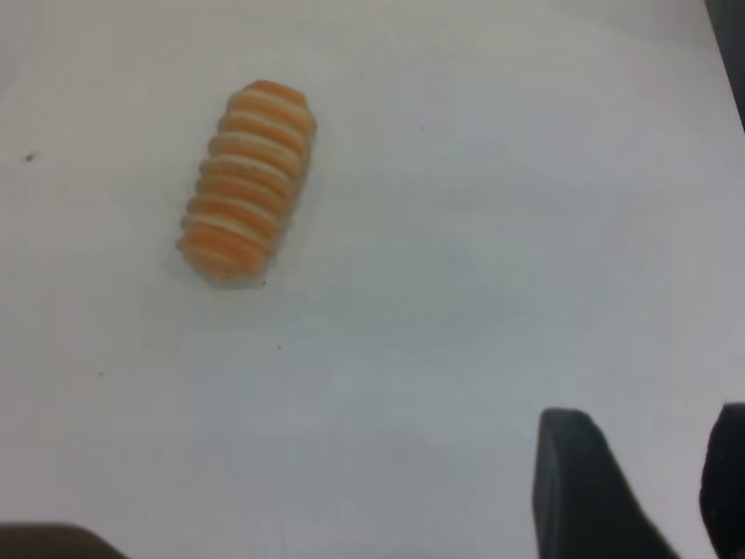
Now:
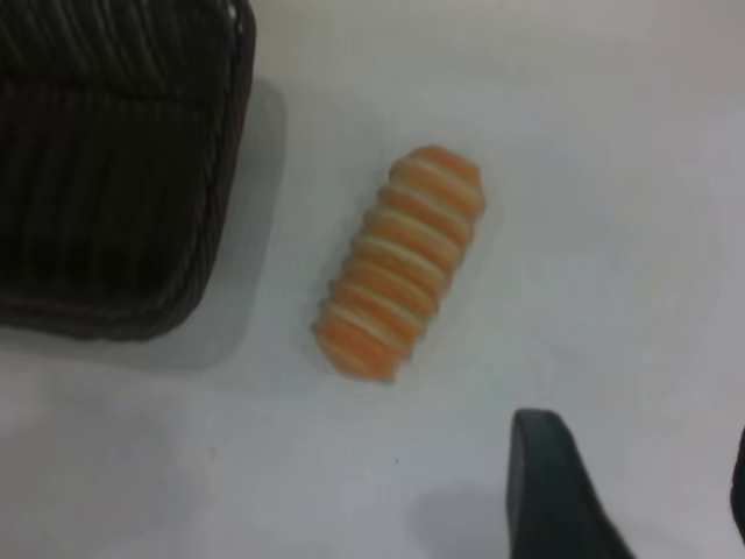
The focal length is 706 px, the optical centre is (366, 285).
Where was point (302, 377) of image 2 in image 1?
[179, 299]
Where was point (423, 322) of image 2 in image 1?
[279, 220]
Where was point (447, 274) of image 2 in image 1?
[294, 181]
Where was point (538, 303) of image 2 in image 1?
[381, 201]
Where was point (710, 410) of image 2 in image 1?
[539, 257]
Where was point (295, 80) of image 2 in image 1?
[133, 59]
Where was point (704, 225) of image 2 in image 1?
[505, 119]
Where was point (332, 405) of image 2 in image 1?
[212, 317]
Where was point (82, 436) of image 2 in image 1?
out of view
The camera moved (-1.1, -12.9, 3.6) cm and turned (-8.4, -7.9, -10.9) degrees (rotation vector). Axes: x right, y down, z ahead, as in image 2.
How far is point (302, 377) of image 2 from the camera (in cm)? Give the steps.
In image 1: (179, 299)
Lens distortion: small
Without the rotation = (179, 299) rotated by (8.4, 7.9, 10.9) degrees = (289, 170)
Disparity in y = 170 − 377 = -207 px
Pixels from centre = 170 − 285 = -115 px
Depth = (focal length × move down − pixels from centre × move ahead) ÷ disparity = (706 × (-12.9) − (-115) × 3.6) ÷ (-207) = (-9107.4 − (-414)) ÷ (-207) = -8693.4 ÷ (-207) = 42.0 cm
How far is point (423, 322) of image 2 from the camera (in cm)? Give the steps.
In image 1: (279, 220)
Lens distortion: small
Without the rotation = (279, 220) rotated by (8.4, 7.9, 10.9) degrees = (399, 108)
Disparity in y = 108 − 322 = -214 px
Pixels from centre = 108 − 285 = -177 px
Depth = (focal length × move down − pixels from centre × move ahead) ÷ disparity = (706 × (-12.9) − (-177) × 3.6) ÷ (-214) = (-9107.4 − (-637.2)) ÷ (-214) = -8470.2 ÷ (-214) = 39.6 cm
